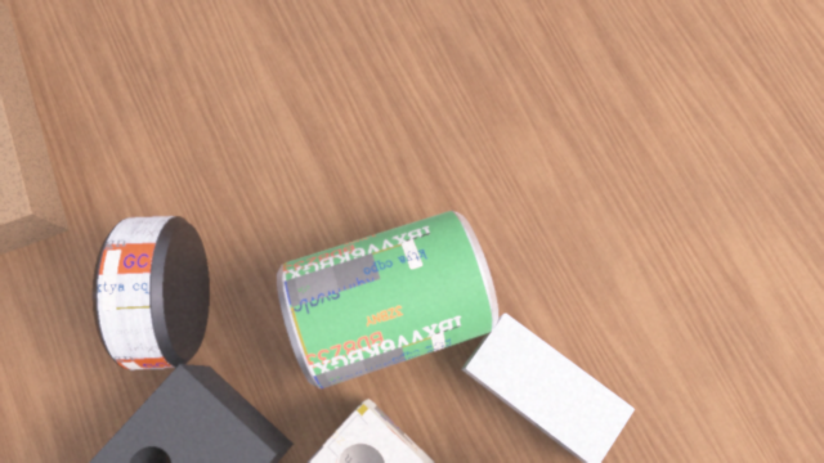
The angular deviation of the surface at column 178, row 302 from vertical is 0 deg.
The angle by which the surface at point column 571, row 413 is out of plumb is 90 deg.
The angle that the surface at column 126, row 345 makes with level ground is 48 deg.
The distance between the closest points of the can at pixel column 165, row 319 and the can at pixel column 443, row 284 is 5 centimeters.
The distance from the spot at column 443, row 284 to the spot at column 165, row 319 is 14 centimeters.
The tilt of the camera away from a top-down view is 14 deg.
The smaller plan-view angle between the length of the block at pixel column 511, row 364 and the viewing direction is 56 deg.
